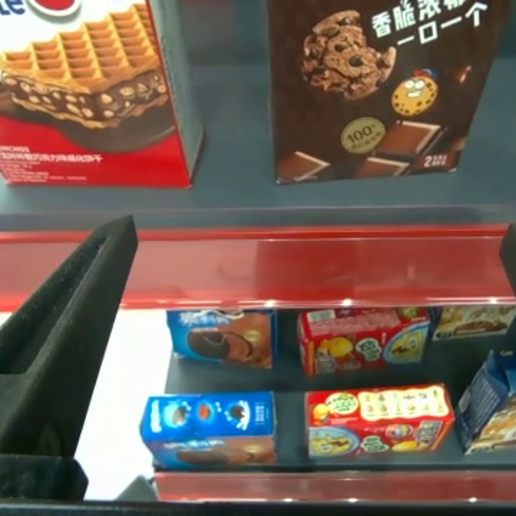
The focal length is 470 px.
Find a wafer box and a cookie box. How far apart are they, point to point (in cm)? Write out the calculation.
Wafer box: pixel (66, 88), depth ≈ 18.3 cm
Cookie box: pixel (381, 80), depth ≈ 17.3 cm
Gap in the image plane ≈ 12.1 cm
Depth gap = 18.3 − 17.3 = 1.0 cm
Distance = √(gap in the image plane² + depth gap²) = √(12.1² + 1.0²) = 12.1 cm
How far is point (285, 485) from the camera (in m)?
0.486
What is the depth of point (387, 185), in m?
0.211
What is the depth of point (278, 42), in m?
0.161
